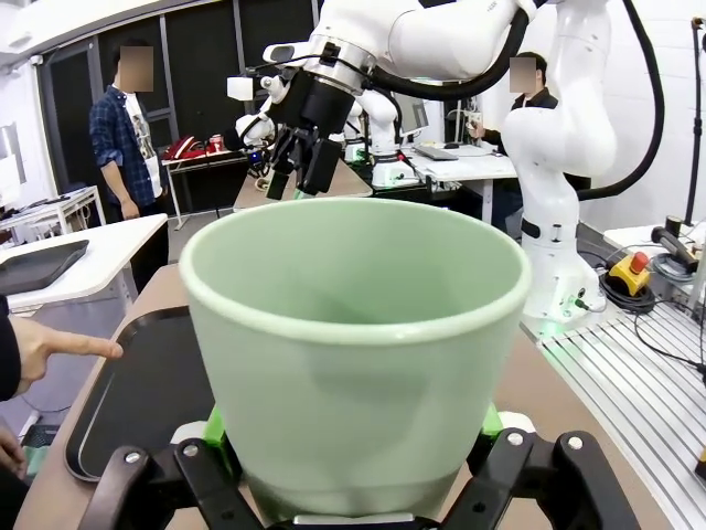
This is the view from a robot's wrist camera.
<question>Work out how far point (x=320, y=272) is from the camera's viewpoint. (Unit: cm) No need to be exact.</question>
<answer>14</answer>
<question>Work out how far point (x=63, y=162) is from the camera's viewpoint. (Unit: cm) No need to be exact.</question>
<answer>406</answer>
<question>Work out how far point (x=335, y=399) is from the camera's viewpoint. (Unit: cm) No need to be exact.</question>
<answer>7</answer>
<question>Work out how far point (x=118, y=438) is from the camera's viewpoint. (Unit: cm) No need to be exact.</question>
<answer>36</answer>
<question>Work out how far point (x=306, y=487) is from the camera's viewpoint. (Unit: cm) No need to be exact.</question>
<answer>8</answer>
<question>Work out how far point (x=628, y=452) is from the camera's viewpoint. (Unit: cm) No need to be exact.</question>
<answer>42</answer>
